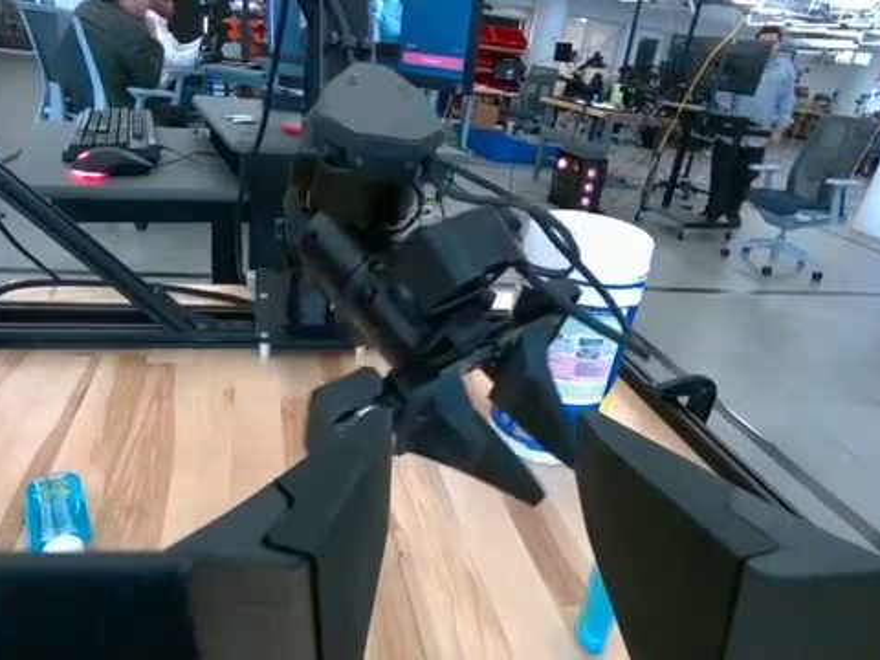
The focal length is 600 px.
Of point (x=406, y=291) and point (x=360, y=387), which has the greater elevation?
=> Point (x=406, y=291)
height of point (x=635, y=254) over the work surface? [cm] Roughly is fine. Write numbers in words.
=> Twenty centimetres
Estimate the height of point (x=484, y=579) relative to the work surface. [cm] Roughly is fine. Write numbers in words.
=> Zero centimetres
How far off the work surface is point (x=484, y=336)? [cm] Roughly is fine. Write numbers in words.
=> Twenty centimetres
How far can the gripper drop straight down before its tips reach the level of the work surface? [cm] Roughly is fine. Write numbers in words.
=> Twenty-eight centimetres
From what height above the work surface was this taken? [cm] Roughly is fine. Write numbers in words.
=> Thirty-four centimetres
